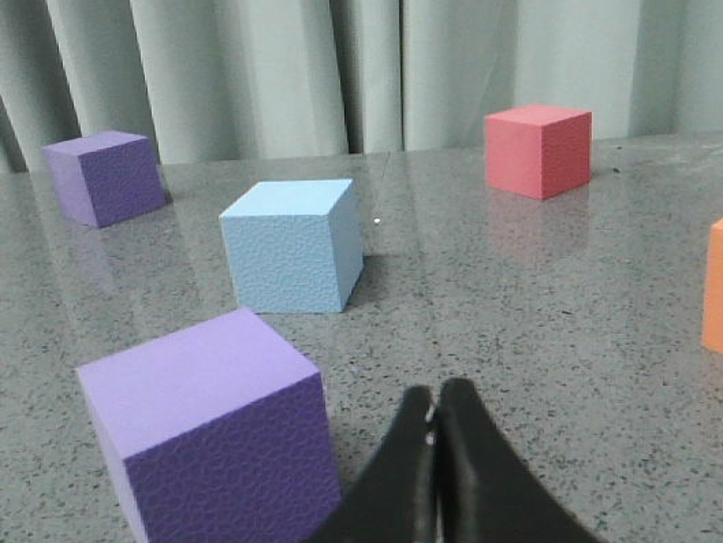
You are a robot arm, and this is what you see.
Prompt: Of the statements the smoother blue block at (293,237) is nearer or the purple cube at (211,419) is nearer, regarding closeness to the lens, which one holds?
Response: the purple cube is nearer

Prompt: If the camera moved only as far as the smoother blue block at (293,237) is away, would it still fall short of the purple cube at (211,419)?
Response: no

